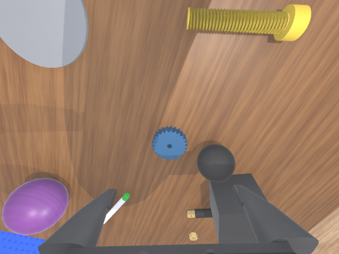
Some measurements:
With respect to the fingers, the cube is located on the right.
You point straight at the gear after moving 0.1 inches left and 0.3 inches up.
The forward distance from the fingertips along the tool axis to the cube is 0.8 inches.
